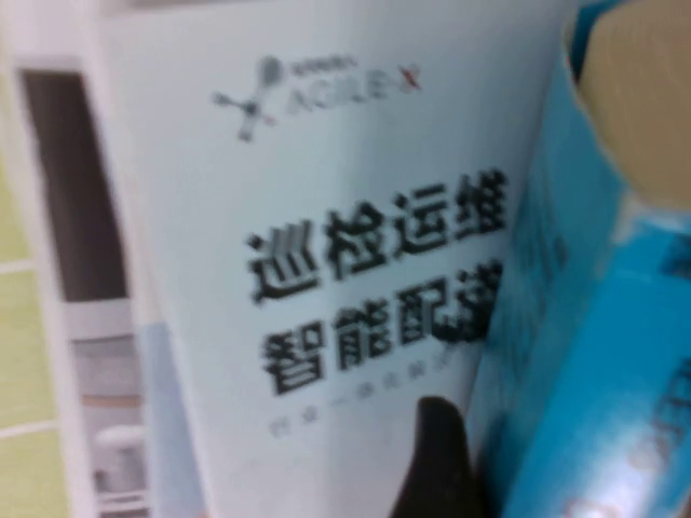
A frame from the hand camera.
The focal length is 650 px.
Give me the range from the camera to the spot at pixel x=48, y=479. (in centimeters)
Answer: 19.8 centimeters
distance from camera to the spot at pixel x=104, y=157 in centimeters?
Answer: 14.3 centimeters
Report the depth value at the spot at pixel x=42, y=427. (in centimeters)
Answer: 19.1 centimeters
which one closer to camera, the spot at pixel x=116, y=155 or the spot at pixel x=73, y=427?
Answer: the spot at pixel x=116, y=155
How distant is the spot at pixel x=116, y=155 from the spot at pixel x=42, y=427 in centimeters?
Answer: 9.3 centimeters
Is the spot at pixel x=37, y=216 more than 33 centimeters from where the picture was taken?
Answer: nope
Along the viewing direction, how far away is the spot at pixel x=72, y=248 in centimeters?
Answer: 15.1 centimeters
